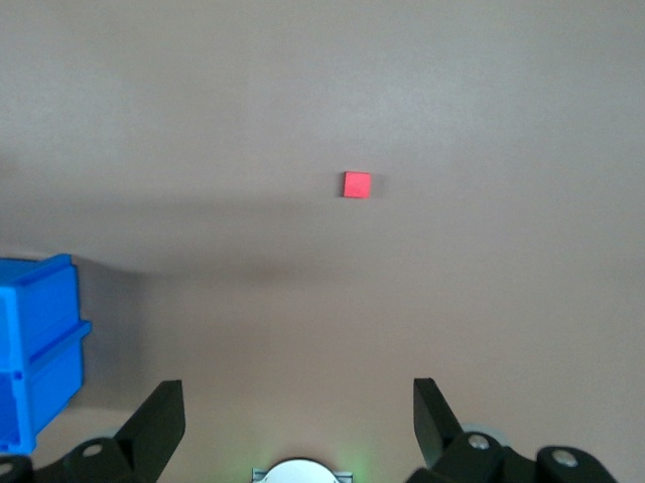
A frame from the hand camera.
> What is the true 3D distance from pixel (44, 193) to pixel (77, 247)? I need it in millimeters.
I'd say 95 mm.
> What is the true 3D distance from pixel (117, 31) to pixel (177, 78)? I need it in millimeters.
I'd say 104 mm.
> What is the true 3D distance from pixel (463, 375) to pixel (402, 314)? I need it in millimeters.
I'd say 157 mm.
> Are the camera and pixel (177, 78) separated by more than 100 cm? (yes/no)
No
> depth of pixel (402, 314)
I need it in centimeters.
It's 64 cm away.
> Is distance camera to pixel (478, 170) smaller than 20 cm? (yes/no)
No
